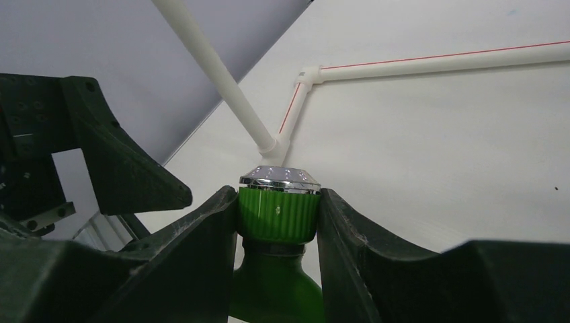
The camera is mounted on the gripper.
<question>Looking at this photo, what's the depth of the point at (527, 215)? Round it.</question>
<answer>About 30 cm.</answer>
<question>How far apart, point to point, are the point at (421, 60) and the point at (55, 301)? Round it.</question>
<answer>Approximately 51 cm.</answer>
<question>what is distance of the point at (355, 262) to the camera
Round it.</question>
<answer>About 8 cm from the camera.</answer>
<question>Tell me how far into the scene the point at (138, 235) sits, measured from the camera. Round it.</question>
<answer>That's 52 cm.</answer>
